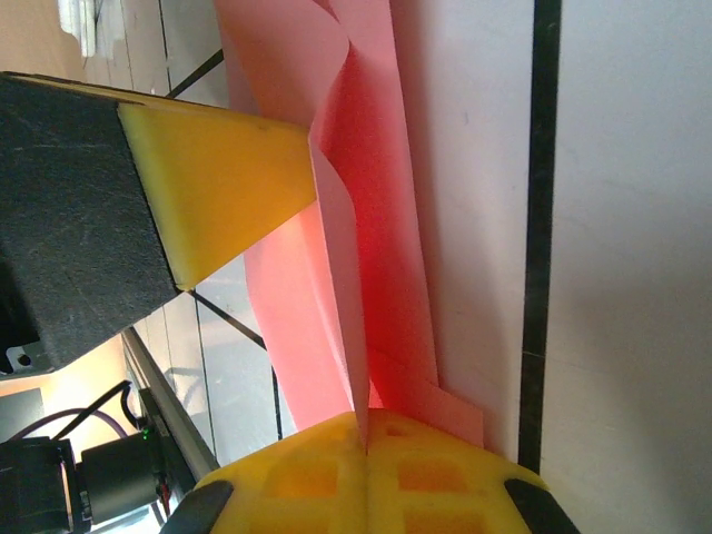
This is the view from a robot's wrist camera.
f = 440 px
how far away is the paper at column 365, row 421 from the camera in this shot
Report lengths in m. Leave out the unit.
Answer:
0.079
Give me the range from the camera to the layers at column 367, row 211. Report lengths in m. Leave out the unit.
Answer:
0.087
Depth estimate for the surface at column 373, row 105, please. Report lengths in m. Leave out the unit.
Answer:
0.080
Need depth of the surface at column 48, row 43 from the camera. Report lengths in m. Leave out the unit.
Answer:
0.553
Estimate the camera's range to the surface at column 324, row 340. Report lengths in m. Leave out the unit.
Answer:
0.115
What's the camera's distance to the surface at column 393, row 157 in m? Leave out the unit.
Answer:
0.079
